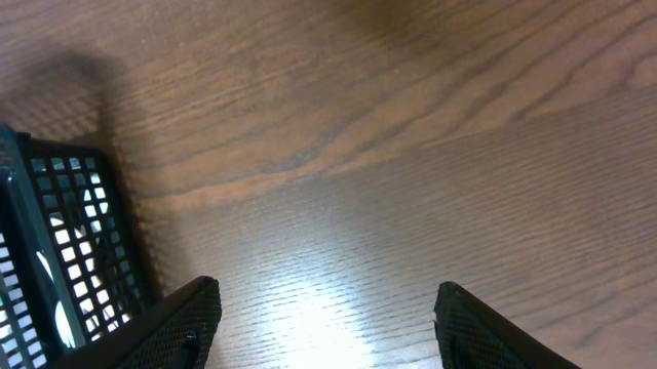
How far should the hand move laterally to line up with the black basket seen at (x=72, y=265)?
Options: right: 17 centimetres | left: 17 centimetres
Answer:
left: 17 centimetres
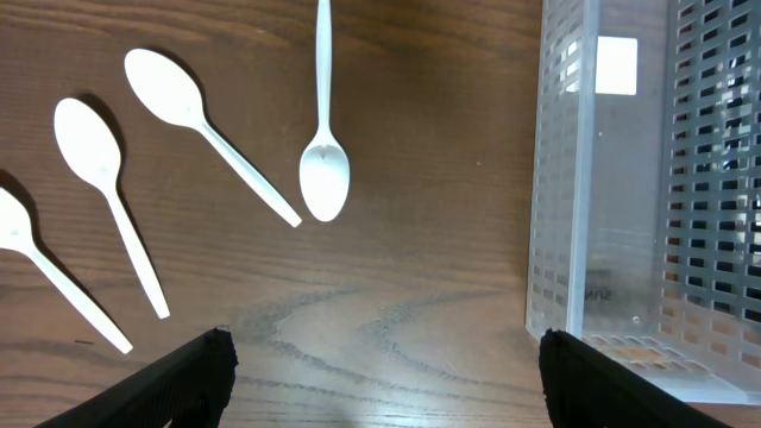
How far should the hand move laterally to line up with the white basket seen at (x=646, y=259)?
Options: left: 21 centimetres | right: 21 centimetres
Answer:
right: 21 centimetres
